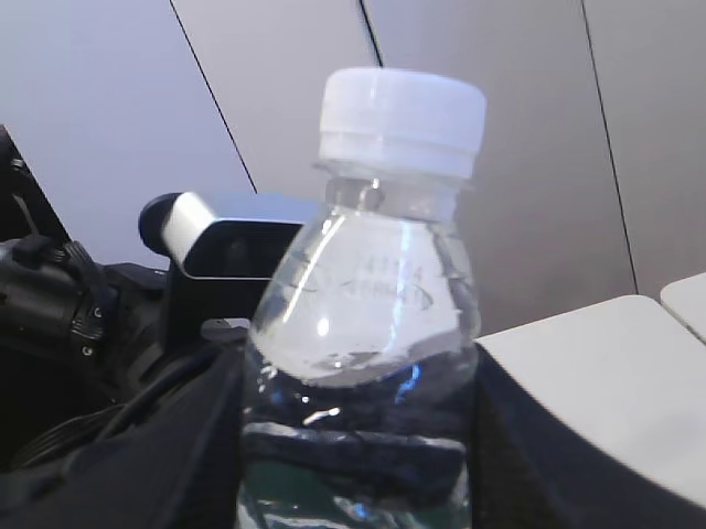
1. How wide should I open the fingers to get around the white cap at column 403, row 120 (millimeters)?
17 mm.
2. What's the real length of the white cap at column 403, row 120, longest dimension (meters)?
0.030 m.
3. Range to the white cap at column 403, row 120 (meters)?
0.094 m.
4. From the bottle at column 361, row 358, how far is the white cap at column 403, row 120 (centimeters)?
4.2 cm.
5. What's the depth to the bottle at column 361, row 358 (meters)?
0.091 m.
